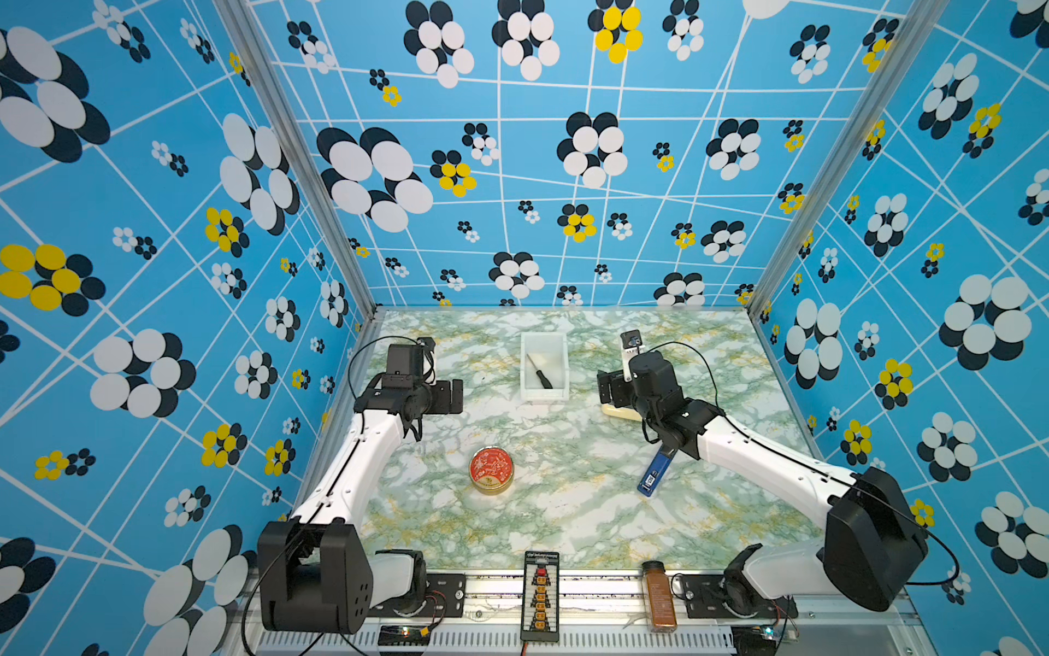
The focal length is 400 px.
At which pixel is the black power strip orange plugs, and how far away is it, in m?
(540, 622), 0.706 m
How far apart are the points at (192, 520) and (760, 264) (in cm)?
138.1
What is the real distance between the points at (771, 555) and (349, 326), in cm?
112.3
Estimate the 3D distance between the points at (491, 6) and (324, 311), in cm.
76.8
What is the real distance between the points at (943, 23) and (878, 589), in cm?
90.8
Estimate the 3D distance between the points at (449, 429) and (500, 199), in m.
0.578
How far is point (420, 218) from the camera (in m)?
1.030
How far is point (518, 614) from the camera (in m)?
0.726
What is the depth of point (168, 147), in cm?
59.1
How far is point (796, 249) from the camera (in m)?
1.053
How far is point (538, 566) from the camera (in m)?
0.776
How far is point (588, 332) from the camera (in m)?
1.171
